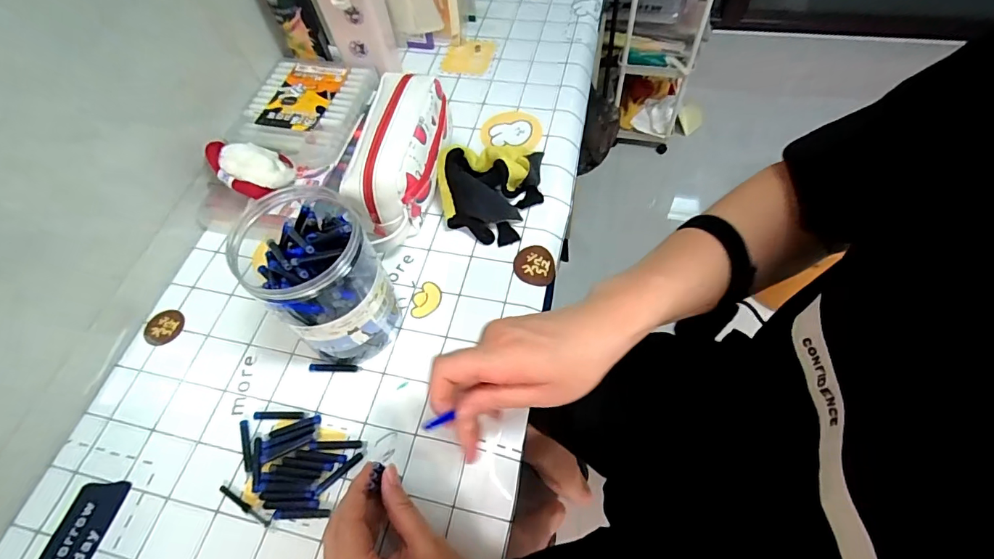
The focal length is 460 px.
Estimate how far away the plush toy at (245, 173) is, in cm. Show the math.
Endpoints: (204, 149), (295, 181)
Real size ≈ 10.6 cm
Apparent size = sqrt((295 - 204)^2 + (181 - 149)^2) = 96 px
Depth = focal length * real size / apparent size = 460 * 10.6 / 96 = 50.8 cm
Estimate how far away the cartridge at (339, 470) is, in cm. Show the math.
Endpoints: (315, 493), (364, 452)
Real size ≈ 5.5 cm
Apparent size = sqrt((364 - 315)^2 + (493 - 452)^2) = 64 px
Depth = focal length * real size / apparent size = 460 * 5.5 / 64 = 39.5 cm
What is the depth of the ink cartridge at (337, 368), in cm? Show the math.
Endpoints: (308, 367), (359, 368)
Real size ≈ 5.0 cm
Apparent size = sqrt((359 - 308)^2 + (368 - 367)^2) = 51 px
Depth = focal length * real size / apparent size = 460 * 5.0 / 51 = 45.1 cm
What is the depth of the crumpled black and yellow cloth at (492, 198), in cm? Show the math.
Endpoints: (442, 196), (543, 196)
Real size ≈ 11.5 cm
Apparent size = 543 - 442 = 101 px
Depth = focal length * real size / apparent size = 460 * 11.5 / 101 = 52.4 cm
